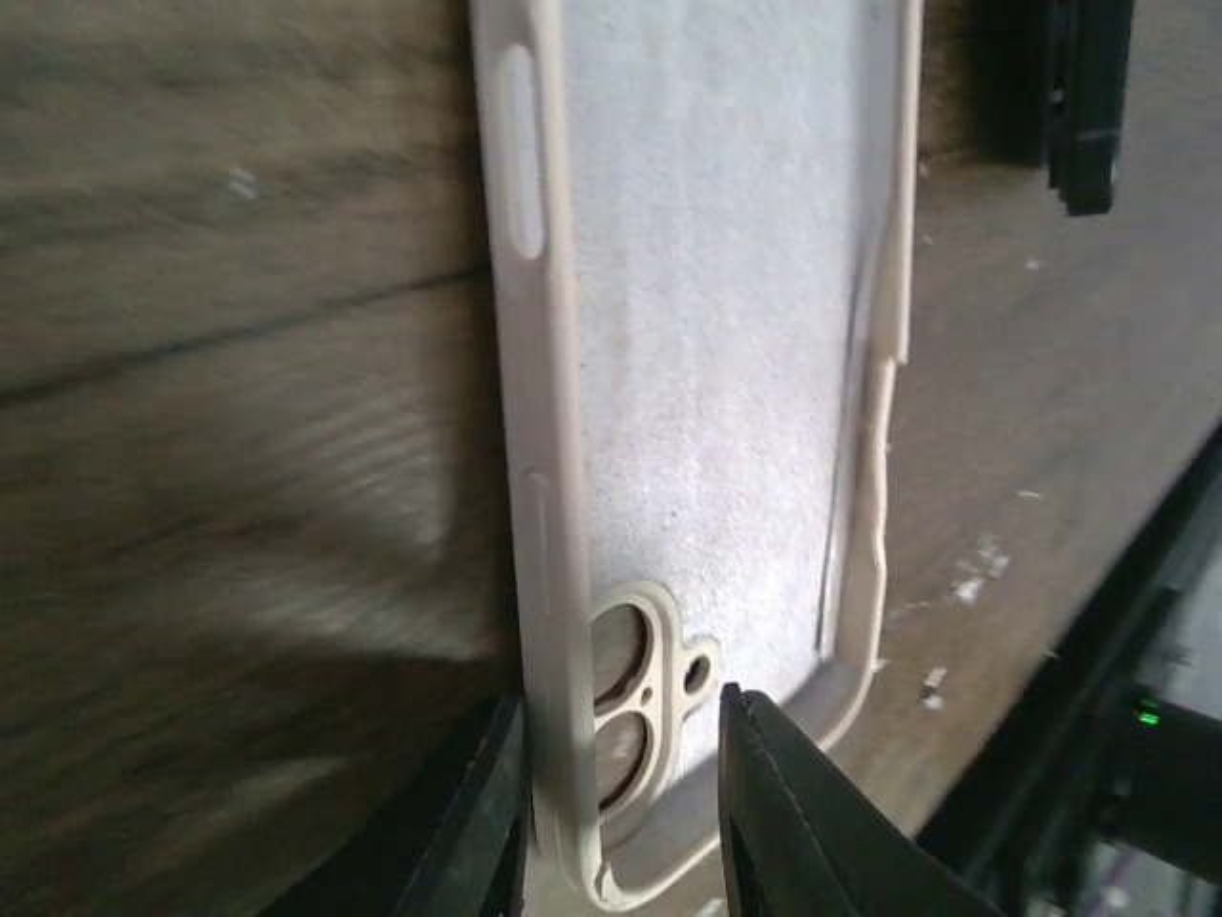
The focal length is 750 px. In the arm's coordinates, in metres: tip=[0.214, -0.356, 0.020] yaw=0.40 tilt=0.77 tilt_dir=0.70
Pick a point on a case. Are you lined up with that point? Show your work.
Case: at (726, 287)
Going straight down, the gripper lands at: (611, 730)
Offset right in the image ~ 0.030 m
Offset up in the image ~ 0.056 m
Image right, in the arm's axes = (cos(yaw), sin(yaw)) = (cos(0.40), sin(0.40)) = (0.921, 0.389)
Image up, in the arm's axes = (-sin(yaw), cos(yaw)) = (-0.389, 0.921)
Move = offset right * image right + offset up * image up = 0.030 * (0.921, 0.389) + 0.056 * (-0.389, 0.921) = (0.006, 0.063) m
New position = tip + move = (0.214, -0.356) + (0.006, 0.063) = (0.220, -0.293) m
Distance to move = sqrt(0.006**2 + 0.063**2) = 0.063 m
Lined up (within 0.02 m)? 0.063 >= 0.02, so no
